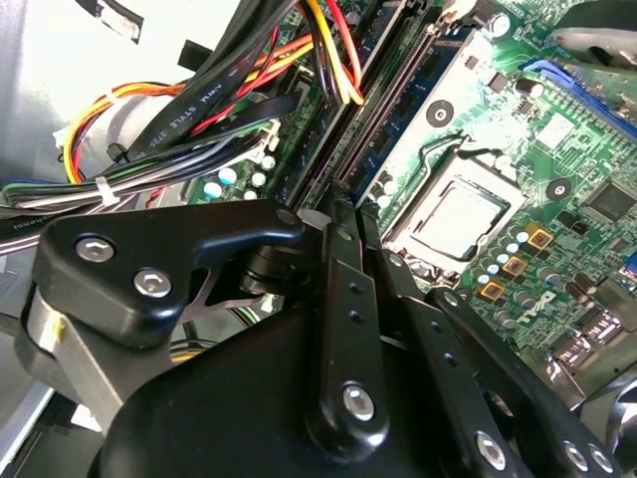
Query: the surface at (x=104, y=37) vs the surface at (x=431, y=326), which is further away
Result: the surface at (x=104, y=37)
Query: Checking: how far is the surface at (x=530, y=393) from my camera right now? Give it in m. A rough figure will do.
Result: 0.09 metres
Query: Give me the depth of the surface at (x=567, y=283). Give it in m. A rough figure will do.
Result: 0.22 metres
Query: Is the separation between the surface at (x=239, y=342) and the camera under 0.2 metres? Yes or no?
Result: yes
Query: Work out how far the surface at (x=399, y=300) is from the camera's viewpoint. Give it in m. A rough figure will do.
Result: 0.11 metres
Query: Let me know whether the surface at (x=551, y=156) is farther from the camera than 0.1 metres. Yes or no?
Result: yes
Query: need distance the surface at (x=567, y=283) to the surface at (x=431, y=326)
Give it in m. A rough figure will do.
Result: 0.17 metres
